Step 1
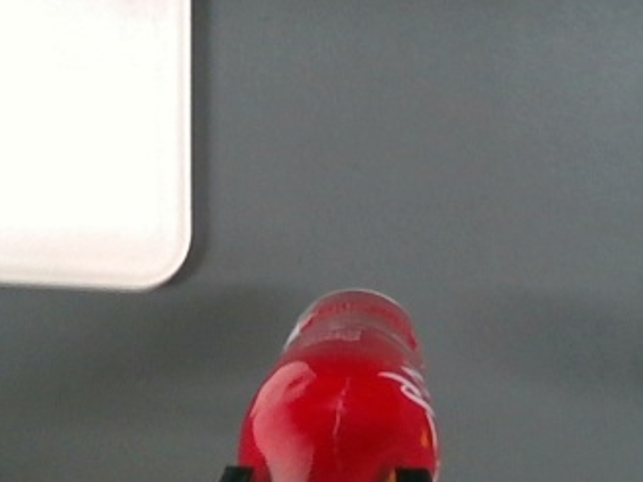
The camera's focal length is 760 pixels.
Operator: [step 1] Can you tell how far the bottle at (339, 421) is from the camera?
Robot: 16.5 centimetres
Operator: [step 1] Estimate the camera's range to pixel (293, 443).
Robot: 15.9 centimetres
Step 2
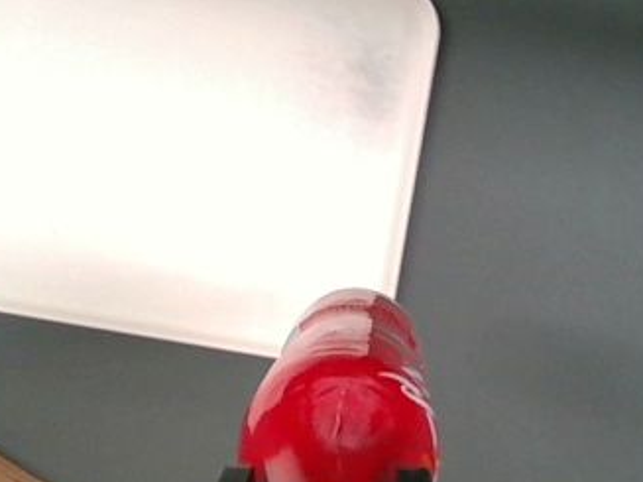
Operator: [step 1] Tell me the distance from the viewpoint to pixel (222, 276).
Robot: 46.0 centimetres
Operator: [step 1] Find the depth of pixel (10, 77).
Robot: 44.2 centimetres
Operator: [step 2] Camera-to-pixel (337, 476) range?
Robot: 14.7 centimetres
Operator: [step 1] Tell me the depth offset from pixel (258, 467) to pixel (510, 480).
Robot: 31.8 centimetres
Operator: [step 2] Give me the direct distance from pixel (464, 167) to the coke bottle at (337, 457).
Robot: 39.0 centimetres
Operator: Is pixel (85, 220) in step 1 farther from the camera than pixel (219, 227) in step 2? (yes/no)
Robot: No
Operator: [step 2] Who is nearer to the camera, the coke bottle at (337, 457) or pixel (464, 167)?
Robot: The coke bottle at (337, 457)
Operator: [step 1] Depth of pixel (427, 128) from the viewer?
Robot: 43.6 centimetres
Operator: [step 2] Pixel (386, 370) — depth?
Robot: 18.9 centimetres
